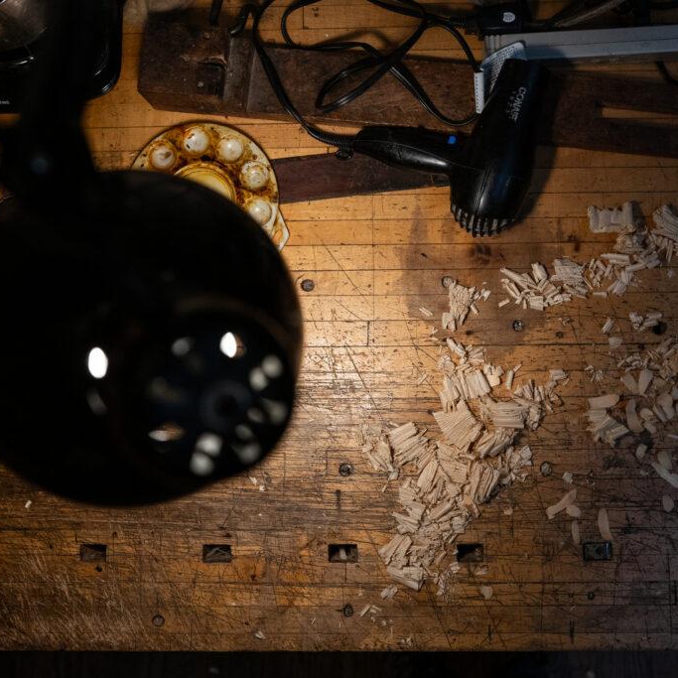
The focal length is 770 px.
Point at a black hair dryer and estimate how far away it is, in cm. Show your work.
Pixel: (477, 153)
Opposite edges: (388, 163), (540, 118)
Span in pixels = sqrt((540 - 388)^2 + (163 - 118)^2) = 159 px
Physical span ≈ 15.7 cm
Distance = focal length * physical span / span in pixels = 770 * 15.7 / 159 = 76.0 cm
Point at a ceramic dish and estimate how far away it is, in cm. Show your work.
Pixel: (221, 169)
Opposite edges: (158, 134), (288, 229)
Span in pixels = sqrt((288 - 158)^2 + (229 - 134)^2) = 161 px
Physical span ≈ 17.3 cm
Distance = focal length * physical span / span in pixels = 770 * 17.3 / 161 = 82.7 cm
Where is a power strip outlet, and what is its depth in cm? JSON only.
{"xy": [612, 43], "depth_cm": 79.8}
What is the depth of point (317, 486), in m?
0.791
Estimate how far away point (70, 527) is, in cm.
79.6
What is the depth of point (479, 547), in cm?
78.3
